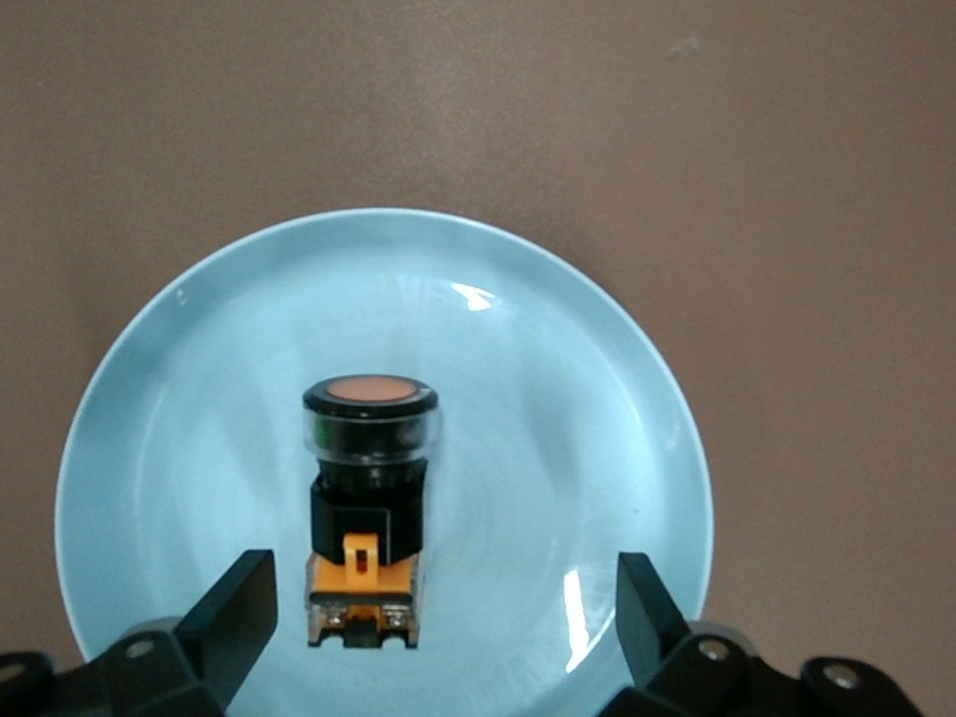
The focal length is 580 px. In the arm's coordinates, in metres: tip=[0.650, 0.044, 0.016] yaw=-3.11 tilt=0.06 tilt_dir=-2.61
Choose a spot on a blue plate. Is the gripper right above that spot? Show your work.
Blue plate: pixel (569, 463)
Going straight down, the gripper lands at: (447, 564)
Offset right in the picture ≈ 0.038 m
Offset up in the picture ≈ 0.031 m
Picture right, in the arm's axes = (cos(yaw), sin(yaw)) = (cos(-3.11), sin(-3.11)) = (-1.000, -0.032)
Picture up, in the arm's axes = (-sin(yaw), cos(yaw)) = (0.032, -1.000)
Move = offset right * picture right + offset up * picture up = 0.038 * (-1.000, -0.032) + 0.031 * (0.032, -1.000) = (-0.037, -0.032) m
Target = tip + move = (0.650, 0.044) + (-0.037, -0.032) = (0.613, 0.012) m
Length of the move = sqrt((-0.037)^2 + (-0.032)^2) = 0.049 m
Lined up (within 0.02 m)? 0.049 >= 0.02, so no
